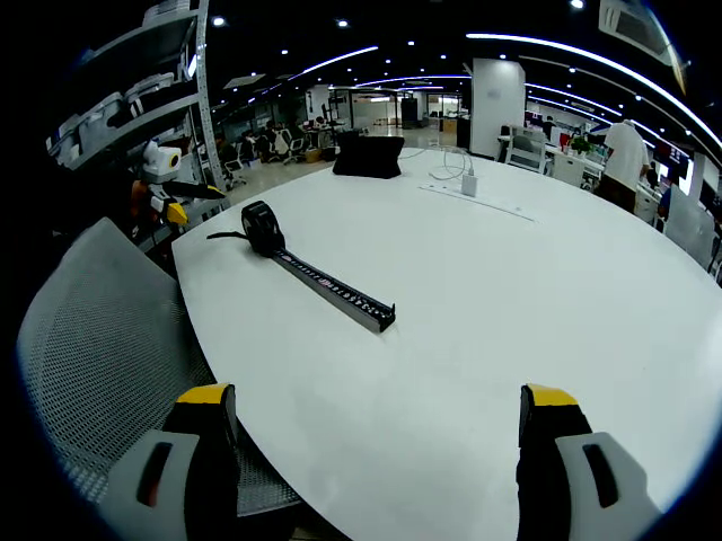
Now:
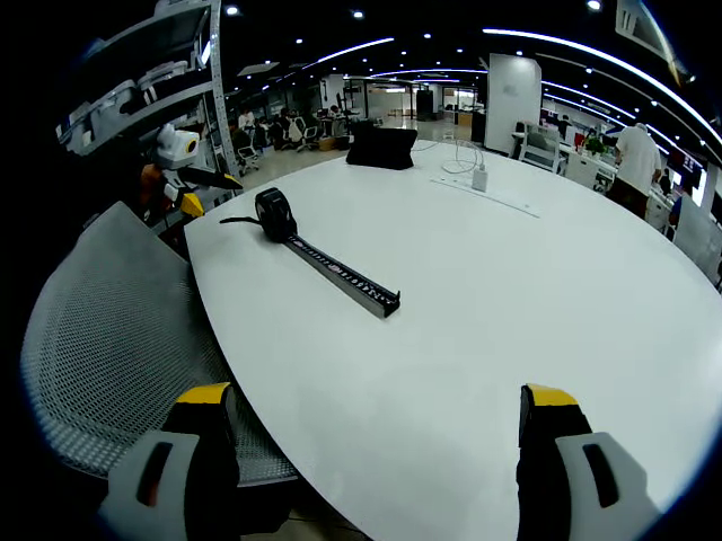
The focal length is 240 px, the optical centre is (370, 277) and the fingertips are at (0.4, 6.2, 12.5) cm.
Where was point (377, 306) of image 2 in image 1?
[371, 321]
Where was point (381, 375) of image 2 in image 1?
[380, 392]
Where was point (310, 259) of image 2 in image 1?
[300, 274]
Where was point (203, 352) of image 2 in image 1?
[193, 373]
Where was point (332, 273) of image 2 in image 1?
[323, 287]
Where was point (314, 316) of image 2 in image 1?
[306, 333]
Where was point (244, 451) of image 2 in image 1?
[241, 479]
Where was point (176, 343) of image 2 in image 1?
[165, 365]
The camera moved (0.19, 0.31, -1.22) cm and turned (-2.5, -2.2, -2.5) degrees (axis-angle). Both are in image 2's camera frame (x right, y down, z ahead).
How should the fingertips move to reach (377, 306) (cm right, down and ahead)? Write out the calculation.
In image 1: (371, 321)
Lens distortion: small
With the camera's turn undone = (371, 321) rotated by (2.5, 2.2, 2.5) degrees = (378, 310)
Parallax in y = 310 - 306 = 4 px, too small to triangulate
Estimated depth: about 25.7 cm
Right of the camera = (x - centre x) * depth / focal length = (377 - 370) * 25.7 / 240 = 0.7 cm
Down from the camera = (y - centre y) * depth / focal length = (306 - 277) * 25.7 / 240 = 3.1 cm
Offset = (right, down, depth) - fingertips = (0.7, 3.1, 25.7) - (0.4, 6.2, 12.5) = (0.3, -3.1, 13.2) cm
Between the fingers? no
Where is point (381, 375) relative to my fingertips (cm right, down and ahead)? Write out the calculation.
In image 1: (380, 392)
Lens distortion: small
With the camera's turn undone = (380, 392) rotated by (2.5, 2.2, 2.5) degrees = (384, 380)
Parallax in y = 380 - 375 = 5 px, too small to triangulate
Estimated depth: about 20.6 cm
Right of the camera: about 1.1 cm
Down from the camera: about 9.0 cm
Offset = (right, down, depth) - fingertips = (1.1, 9.0, 20.6) - (0.4, 6.2, 12.5) = (0.7, 2.8, 8.1) cm
Between the fingers? no
